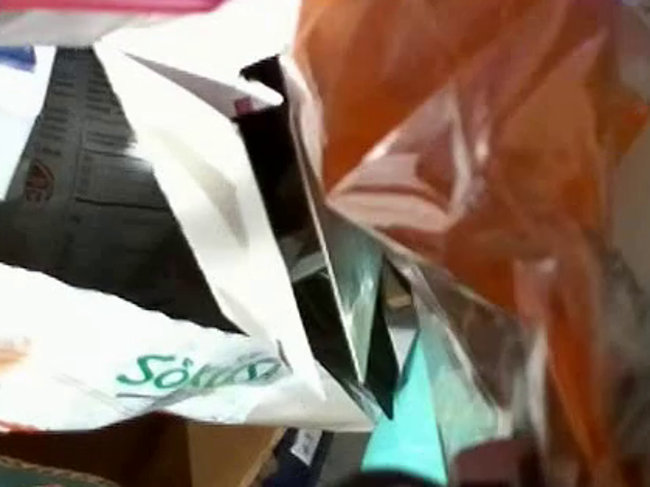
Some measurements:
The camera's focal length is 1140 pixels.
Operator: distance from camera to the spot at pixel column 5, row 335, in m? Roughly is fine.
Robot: 0.45 metres, roughly.
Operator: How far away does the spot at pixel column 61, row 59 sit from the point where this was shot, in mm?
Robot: Maybe 487 millimetres.
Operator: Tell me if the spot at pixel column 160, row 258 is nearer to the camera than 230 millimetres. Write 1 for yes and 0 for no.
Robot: 0
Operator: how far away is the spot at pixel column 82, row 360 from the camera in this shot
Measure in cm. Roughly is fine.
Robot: Somewhere near 47 centimetres.
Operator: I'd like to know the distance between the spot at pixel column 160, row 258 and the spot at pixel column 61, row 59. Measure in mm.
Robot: Around 94 millimetres.
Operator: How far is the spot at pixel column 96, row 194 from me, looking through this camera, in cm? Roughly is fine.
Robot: Around 48 centimetres.
